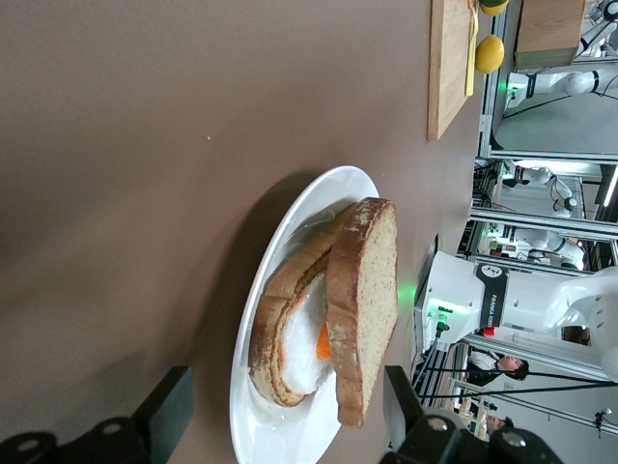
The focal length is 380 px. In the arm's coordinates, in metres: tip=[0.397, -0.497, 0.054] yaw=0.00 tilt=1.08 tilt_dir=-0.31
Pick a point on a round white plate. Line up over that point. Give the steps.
Round white plate: at (271, 434)
Where the gripper would land: (239, 358)
Offset right in the picture ~ 0.037 m
Offset up in the picture ~ -0.092 m
Picture right, in the arm's axes = (cos(yaw), sin(yaw)) = (cos(0.00), sin(0.00)) = (1.000, 0.000)
Picture up, in the arm's axes = (-sin(yaw), cos(yaw)) = (0.000, 1.000)
Move = offset right * picture right + offset up * picture up = 0.037 * (1.000, 0.000) + (-0.092) * (0.000, 1.000) = (0.037, -0.092) m
New position = tip + move = (0.397, -0.497) + (0.037, -0.092) = (0.434, -0.589) m
Distance to move = sqrt(0.037**2 + (-0.092)**2) = 0.099 m
Lined up before the move (within 0.02 m)? 0.099 >= 0.02, so no
